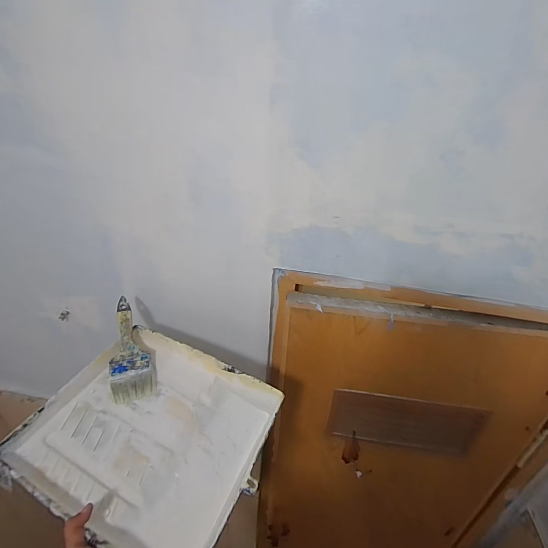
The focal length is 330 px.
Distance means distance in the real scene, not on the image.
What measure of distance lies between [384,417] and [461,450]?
0.23m

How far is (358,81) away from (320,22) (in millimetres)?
91

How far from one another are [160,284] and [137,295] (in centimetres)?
6.5

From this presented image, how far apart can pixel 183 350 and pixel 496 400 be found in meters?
0.71

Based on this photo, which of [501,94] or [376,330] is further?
[376,330]

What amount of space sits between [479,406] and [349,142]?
68.5 centimetres

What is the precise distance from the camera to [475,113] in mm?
461

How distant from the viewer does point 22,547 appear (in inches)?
43.31

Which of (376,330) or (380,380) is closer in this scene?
(376,330)

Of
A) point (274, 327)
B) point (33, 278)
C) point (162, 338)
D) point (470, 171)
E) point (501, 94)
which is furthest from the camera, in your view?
point (33, 278)

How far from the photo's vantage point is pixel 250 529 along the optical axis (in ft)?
3.75

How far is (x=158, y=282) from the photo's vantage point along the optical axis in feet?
2.48

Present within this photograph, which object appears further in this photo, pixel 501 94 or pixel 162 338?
pixel 162 338

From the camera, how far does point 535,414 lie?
2.454 ft

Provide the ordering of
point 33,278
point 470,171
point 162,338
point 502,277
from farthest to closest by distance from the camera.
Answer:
point 33,278 > point 162,338 > point 502,277 > point 470,171

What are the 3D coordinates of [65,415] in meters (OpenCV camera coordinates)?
(-0.346, 0.234, 0.543)

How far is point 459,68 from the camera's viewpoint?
439 millimetres

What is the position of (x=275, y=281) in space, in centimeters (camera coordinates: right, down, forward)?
(0.2, 1.6, 68.2)

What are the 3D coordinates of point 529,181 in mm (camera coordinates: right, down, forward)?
(381, -138, 490)

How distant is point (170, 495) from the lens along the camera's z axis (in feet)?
1.63

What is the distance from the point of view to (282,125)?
530 mm

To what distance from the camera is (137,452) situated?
51.9 cm

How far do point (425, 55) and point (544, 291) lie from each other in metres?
0.43
